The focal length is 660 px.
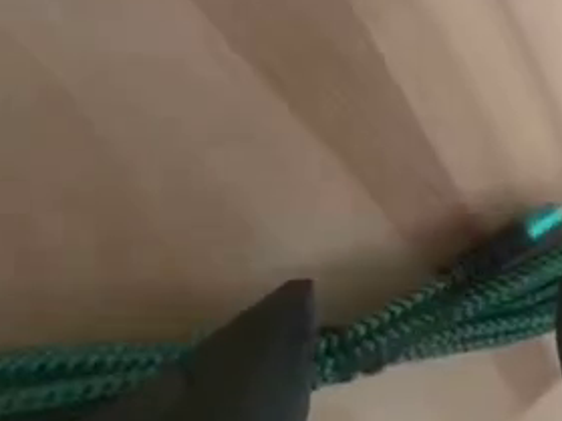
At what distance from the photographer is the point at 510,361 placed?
0.151m

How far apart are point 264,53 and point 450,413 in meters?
0.094

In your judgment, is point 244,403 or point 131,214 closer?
point 244,403

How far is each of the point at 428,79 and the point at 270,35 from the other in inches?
1.25

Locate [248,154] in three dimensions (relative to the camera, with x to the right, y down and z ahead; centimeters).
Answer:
(-0.5, -1.0, 11.5)

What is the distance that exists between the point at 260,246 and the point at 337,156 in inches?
0.86

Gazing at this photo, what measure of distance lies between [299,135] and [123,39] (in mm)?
33

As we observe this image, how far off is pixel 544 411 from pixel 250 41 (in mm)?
119

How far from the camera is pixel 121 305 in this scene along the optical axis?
0.386ft

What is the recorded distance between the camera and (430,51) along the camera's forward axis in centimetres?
11.9

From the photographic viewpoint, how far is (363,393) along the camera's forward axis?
14.0 cm

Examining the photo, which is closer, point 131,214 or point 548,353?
point 131,214

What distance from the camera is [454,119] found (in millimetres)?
125

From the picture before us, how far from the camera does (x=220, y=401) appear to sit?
6.5 cm

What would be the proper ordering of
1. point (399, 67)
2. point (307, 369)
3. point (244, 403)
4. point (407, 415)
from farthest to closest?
point (407, 415), point (399, 67), point (307, 369), point (244, 403)

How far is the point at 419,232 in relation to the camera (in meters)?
0.131

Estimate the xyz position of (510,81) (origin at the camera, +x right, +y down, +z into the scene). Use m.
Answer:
(0.047, -0.026, 0.126)

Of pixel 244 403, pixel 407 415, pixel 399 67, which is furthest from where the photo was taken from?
pixel 407 415

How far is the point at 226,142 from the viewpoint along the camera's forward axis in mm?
114

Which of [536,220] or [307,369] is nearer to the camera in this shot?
[307,369]

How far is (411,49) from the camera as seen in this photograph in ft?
0.387

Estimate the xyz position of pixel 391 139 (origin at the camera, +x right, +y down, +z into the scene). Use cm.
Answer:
(2.2, -1.3, 12.3)

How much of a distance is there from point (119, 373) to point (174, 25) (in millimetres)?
57
